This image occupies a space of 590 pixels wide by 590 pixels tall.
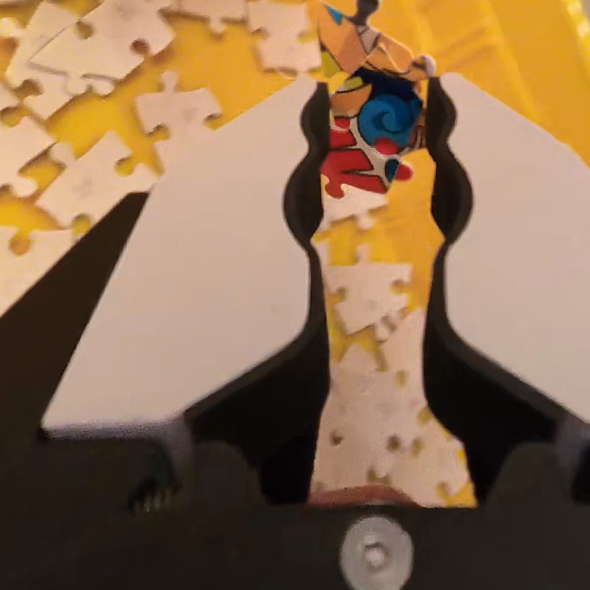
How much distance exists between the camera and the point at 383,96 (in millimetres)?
126

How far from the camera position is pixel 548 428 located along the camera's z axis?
0.066 metres

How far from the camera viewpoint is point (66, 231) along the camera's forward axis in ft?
0.589

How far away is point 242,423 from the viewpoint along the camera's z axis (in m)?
0.075

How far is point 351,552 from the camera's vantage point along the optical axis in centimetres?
5.7

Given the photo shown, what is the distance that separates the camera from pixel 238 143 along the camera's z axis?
0.335 ft

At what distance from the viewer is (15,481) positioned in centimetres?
6.9

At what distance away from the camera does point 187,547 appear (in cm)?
5.8
